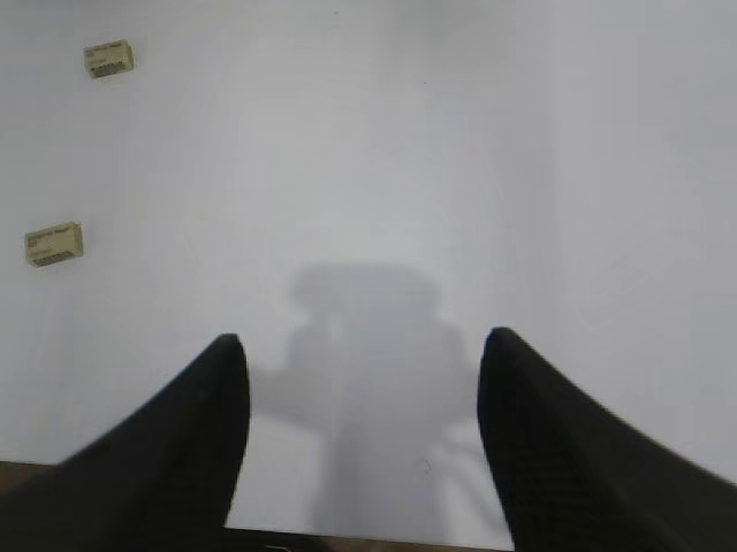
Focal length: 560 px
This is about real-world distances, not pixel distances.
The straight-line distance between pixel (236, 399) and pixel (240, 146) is 30.8 cm.
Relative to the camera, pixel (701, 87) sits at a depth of 38.9 cm.
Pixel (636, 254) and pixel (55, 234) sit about 36.3 cm from each other.
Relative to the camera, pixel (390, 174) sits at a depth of 37.7 cm.
